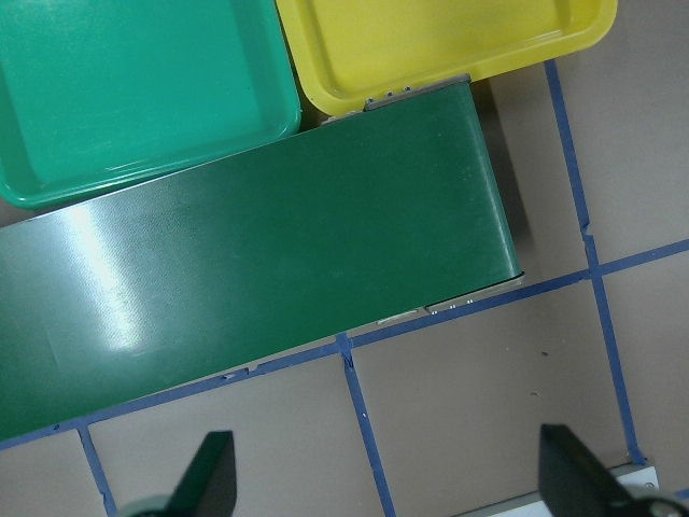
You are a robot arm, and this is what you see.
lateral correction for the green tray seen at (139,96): left
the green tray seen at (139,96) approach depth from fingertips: 275 mm
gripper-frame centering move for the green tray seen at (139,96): left 185 mm, up 163 mm
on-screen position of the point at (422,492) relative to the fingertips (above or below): below
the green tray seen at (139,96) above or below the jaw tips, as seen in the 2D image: above
